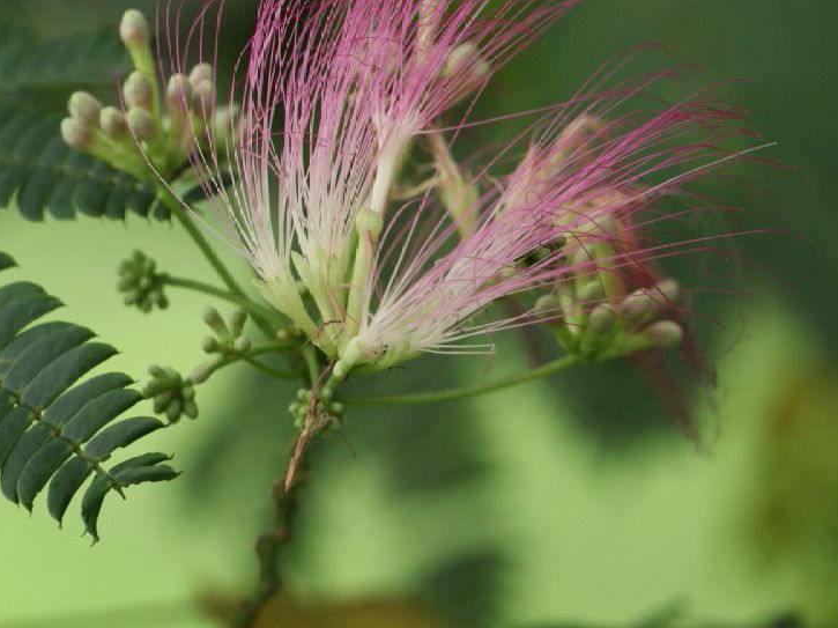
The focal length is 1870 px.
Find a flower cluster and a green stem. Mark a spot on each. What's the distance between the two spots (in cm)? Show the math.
Flower cluster: at (401, 172), depth ≈ 24.6 cm
Green stem: at (466, 389), depth ≈ 23.6 cm
Gap across the image ≈ 2.9 cm
Depth gap = 24.6 - 23.6 = 1.0 cm
Distance = sqrt(gap across the image^2 + depth gap^2) = sqrt(2.9^2 + 1.0^2) = 3.1 cm
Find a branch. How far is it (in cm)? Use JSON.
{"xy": [259, 595], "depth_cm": 23.4}
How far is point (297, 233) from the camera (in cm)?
23.0
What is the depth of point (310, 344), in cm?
22.2
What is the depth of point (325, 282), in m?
0.225
